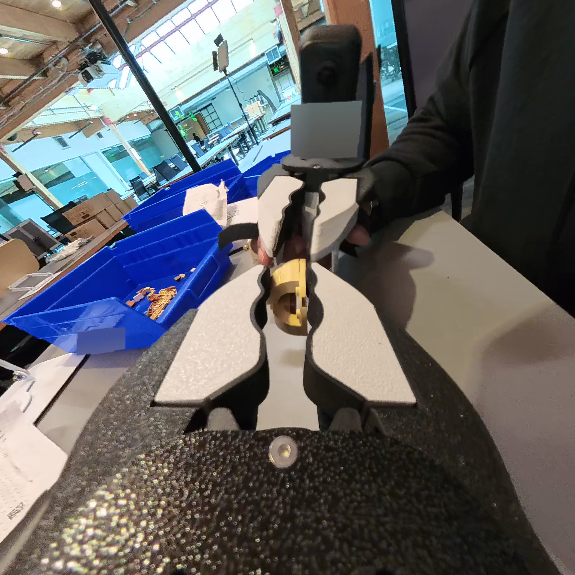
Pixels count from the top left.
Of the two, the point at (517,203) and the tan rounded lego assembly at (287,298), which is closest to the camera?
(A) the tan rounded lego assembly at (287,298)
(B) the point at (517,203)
A
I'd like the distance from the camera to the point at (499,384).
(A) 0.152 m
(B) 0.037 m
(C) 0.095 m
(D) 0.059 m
A
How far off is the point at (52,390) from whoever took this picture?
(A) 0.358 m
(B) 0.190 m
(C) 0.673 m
A
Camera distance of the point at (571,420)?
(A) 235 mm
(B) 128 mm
B
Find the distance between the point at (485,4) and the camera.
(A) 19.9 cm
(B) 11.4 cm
A
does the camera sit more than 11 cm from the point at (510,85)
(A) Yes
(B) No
A
